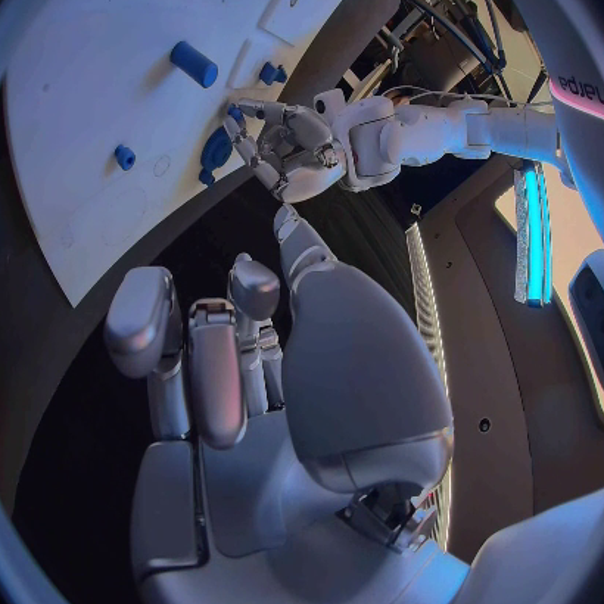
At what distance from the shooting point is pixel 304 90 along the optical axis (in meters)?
0.375

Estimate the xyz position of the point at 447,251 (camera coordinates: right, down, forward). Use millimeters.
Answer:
(1948, -527, 2202)

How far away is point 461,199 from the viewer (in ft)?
7.800

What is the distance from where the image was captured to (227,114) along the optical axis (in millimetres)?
198

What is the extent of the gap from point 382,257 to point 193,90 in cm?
196.0

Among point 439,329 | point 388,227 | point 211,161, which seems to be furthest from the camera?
point 388,227

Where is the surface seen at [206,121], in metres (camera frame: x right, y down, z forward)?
(-0.116, -0.175, 0.185)

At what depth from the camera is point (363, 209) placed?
188.2cm

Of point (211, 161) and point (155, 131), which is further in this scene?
point (211, 161)

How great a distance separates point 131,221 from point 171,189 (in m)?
0.066

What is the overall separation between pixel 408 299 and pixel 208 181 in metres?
2.338

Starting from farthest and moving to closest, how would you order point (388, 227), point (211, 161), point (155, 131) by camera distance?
1. point (388, 227)
2. point (211, 161)
3. point (155, 131)

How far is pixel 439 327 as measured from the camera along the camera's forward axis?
1.818m

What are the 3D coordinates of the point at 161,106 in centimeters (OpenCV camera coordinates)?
(-12.3, -13.5, 11.2)

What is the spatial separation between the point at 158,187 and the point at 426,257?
3016mm

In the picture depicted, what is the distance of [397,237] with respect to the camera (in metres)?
2.538

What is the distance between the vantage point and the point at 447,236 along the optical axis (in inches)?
91.04

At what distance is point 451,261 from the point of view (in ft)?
6.821

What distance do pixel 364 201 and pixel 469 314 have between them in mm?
1485

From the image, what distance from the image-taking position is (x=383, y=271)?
177.9cm

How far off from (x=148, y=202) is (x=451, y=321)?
2365mm

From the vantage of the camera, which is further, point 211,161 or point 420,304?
point 420,304

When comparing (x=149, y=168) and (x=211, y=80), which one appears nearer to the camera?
(x=211, y=80)
